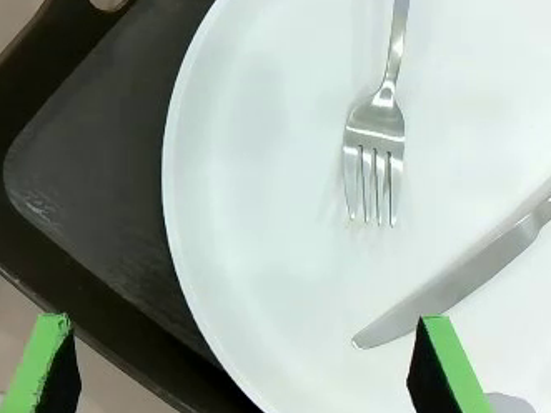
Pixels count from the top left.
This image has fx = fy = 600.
1. Measure the spot at pixel 187,220 to the spot at pixel 267,398, straight line. Answer in centimetres.
7.4
2. Tell me the distance from the viewpoint to the spot at pixel 267,398. Answer in centimetres.
22.3
3. Find the distance between the spot at pixel 446,353 and the camera. Answer in centimetres.
11.9
4. Do you think the spot at pixel 82,322 or the spot at pixel 483,360 is closer to the camera?
spot at pixel 82,322
5. does the spot at pixel 138,119 sit further than 45 cm away from the lens
no
6. Compute the depth of the spot at pixel 187,220 in camera coordinates. Answer in centimetres.
22.3
7. How far away from the viewer does the spot at pixel 435,55 sit? Answer in centimetres.
25.8
